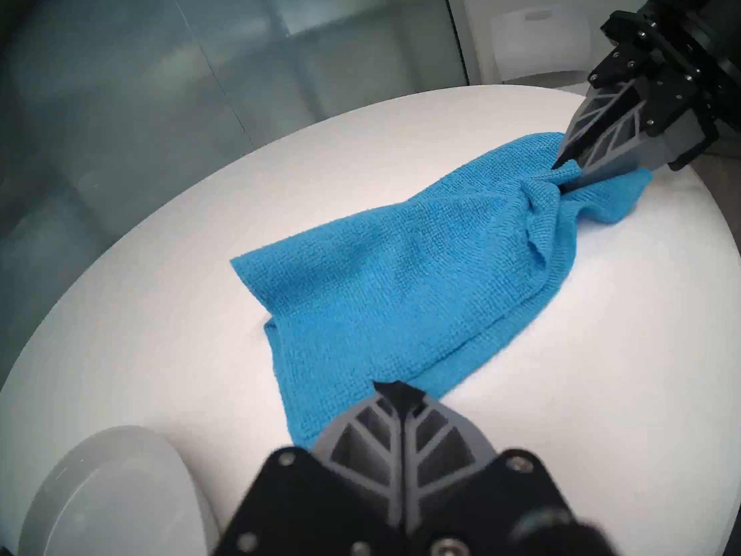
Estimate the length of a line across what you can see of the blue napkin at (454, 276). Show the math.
Physical size ~ 20.6 cm
Endpoints: (272, 354), (635, 201)
Apparent size = sqrt((635 - 272)**2 + (354 - 201)**2) = 394 px
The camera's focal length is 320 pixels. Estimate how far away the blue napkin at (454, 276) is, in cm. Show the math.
Depth = focal length * physical size / apparent size = 320 * 20.6 / 394 = 16.7 cm
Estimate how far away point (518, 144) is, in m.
0.20
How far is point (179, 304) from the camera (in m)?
0.26
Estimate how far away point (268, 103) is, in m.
0.88
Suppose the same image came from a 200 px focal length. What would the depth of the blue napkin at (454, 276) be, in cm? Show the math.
Depth = focal length * physical size / apparent size = 200 * 20.6 / 394 = 10.5 cm
